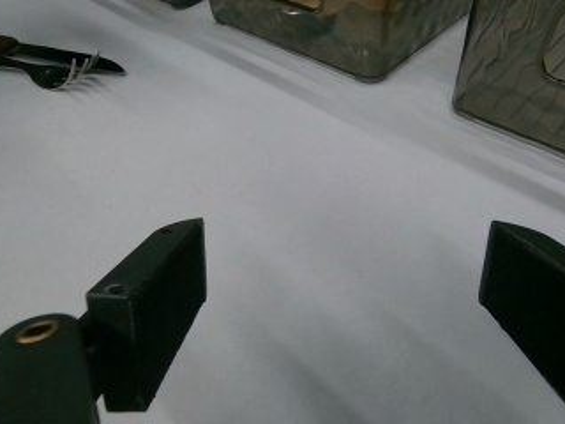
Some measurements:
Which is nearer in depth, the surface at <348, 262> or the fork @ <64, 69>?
The surface at <348, 262>.
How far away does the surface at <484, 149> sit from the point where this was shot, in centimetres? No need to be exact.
Around 17 cm.
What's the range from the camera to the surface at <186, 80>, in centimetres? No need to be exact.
Around 24 cm.
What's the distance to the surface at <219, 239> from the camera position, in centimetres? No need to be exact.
Around 16 cm.
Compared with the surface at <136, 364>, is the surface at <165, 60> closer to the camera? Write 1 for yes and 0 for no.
0
